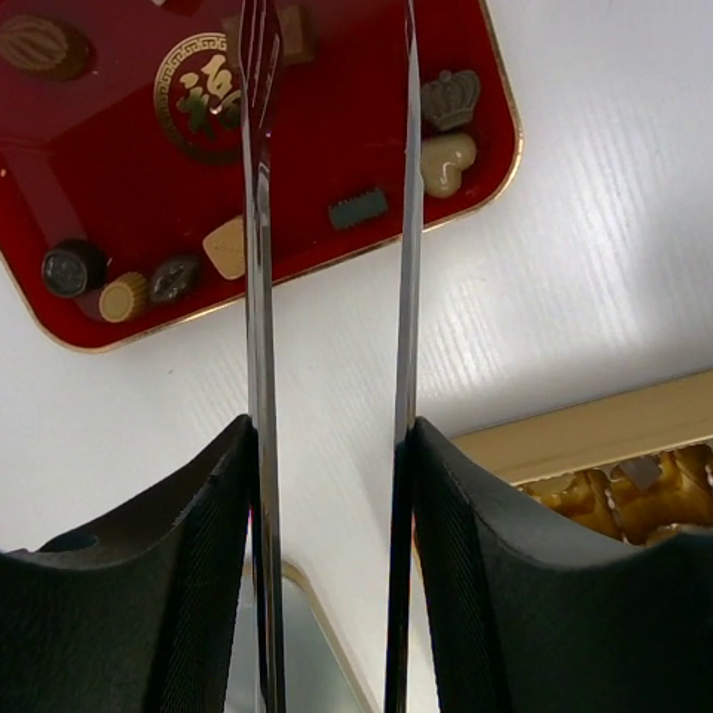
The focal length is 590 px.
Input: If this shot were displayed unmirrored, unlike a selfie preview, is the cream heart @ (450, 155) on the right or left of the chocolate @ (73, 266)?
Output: Right
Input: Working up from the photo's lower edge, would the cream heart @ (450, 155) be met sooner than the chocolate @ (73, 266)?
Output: No
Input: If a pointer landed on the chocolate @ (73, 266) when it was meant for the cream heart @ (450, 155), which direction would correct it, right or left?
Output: Right
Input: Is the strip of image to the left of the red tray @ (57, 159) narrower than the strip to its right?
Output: Yes
